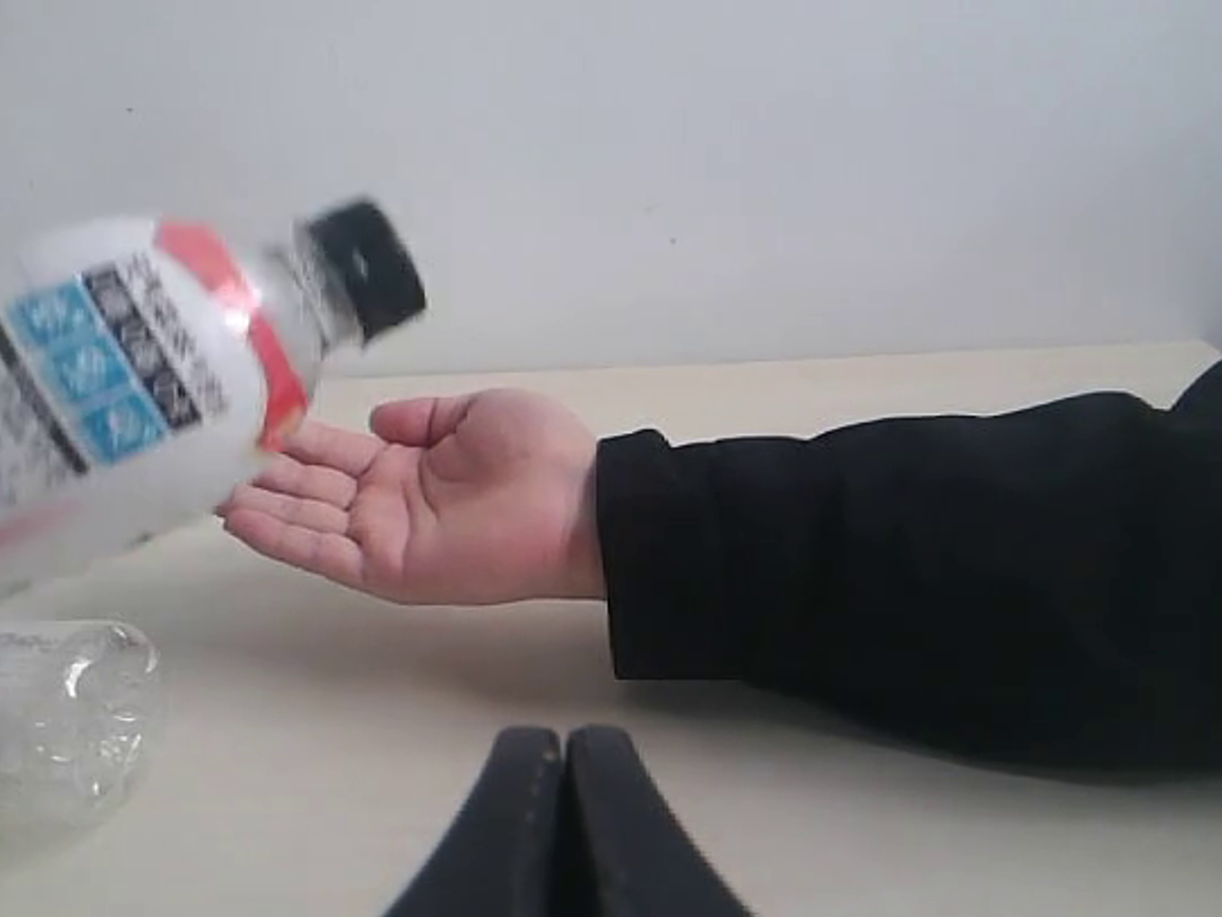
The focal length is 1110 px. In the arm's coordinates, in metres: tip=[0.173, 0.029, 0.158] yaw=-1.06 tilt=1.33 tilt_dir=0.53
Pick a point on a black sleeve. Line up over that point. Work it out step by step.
Black sleeve: at (1044, 586)
Where the gripper would land: below the image
Error right in the image ≈ 0.141 m
Error up in the image ≈ 0.181 m
Image right, in the arm's axes = (cos(yaw), sin(yaw)) = (cos(-1.06), sin(-1.06)) = (0.489, -0.872)
Image up, in the arm's axes = (-sin(yaw), cos(yaw)) = (0.872, 0.489)
Move = error right × image right + error up × image up = 0.141 × (0.489, -0.872) + 0.181 × (0.872, 0.489) = (0.227, -0.034) m
Target = tip + move = (0.173, 0.029) + (0.227, -0.034) = (0.400, -0.005) m
Distance to move = √(0.227² + (-0.034)²) = 0.230 m
Already lined up (within 0.02 m)? 0.230 ≥ 0.02, so no
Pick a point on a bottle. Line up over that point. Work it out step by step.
Bottle: at (21, 717)
Where the gripper would land: below the image
Error right in the image ≈ -0.170 m
Error up in the image ≈ 0.167 m
Image right, in the arm's axes = (cos(yaw), sin(yaw)) = (cos(-1.06), sin(-1.06)) = (0.489, -0.872)
Image up, in the arm's axes = (-sin(yaw), cos(yaw)) = (0.872, 0.489)
Move = error right × image right + error up × image up = -0.170 × (0.489, -0.872) + 0.167 × (0.872, 0.489) = (0.062, 0.230) m
Target = tip + move = (0.173, 0.029) + (0.062, 0.230) = (0.235, 0.259) m
Distance to move = √(0.062² + 0.230²) = 0.238 m
Already lined up (within 0.02 m)? 0.238 ≥ 0.02, so no
